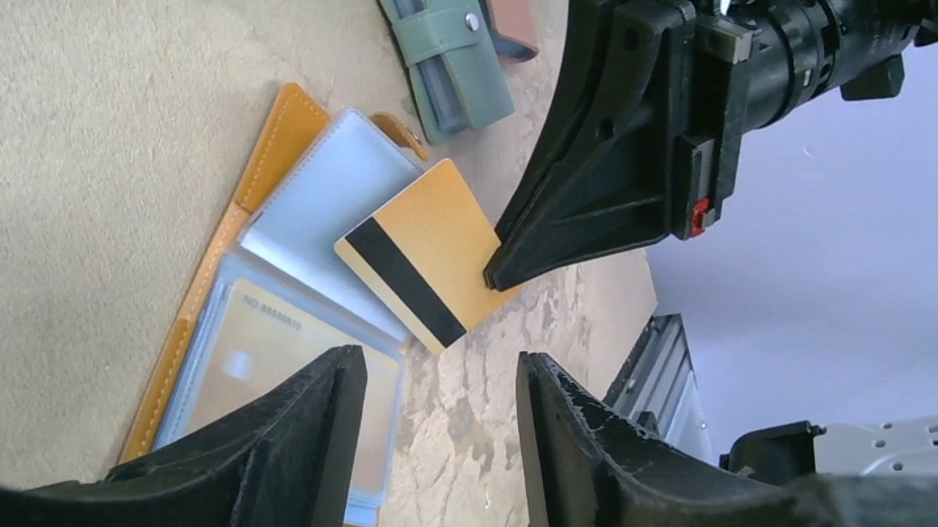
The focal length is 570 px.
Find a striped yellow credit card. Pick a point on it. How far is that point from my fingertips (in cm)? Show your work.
Where the fingertips would meet: pixel (439, 361), depth ≈ 14.8 cm
Striped yellow credit card: pixel (420, 248), depth ≈ 22.3 cm
Ahead = object depth - fingertip depth = 22.3 - 14.8 = 7.5 cm
Right of the fingertips ≈ -1.1 cm
Down from the fingertips ≈ -3.2 cm
Straight-line distance = sqrt(ahead^2 + right^2 + down^2) = sqrt(7.5^2 + (-1.1)^2 + (-3.2)^2) = 8.2 cm
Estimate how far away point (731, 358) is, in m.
0.669
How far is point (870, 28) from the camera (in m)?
0.225
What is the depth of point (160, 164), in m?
0.178
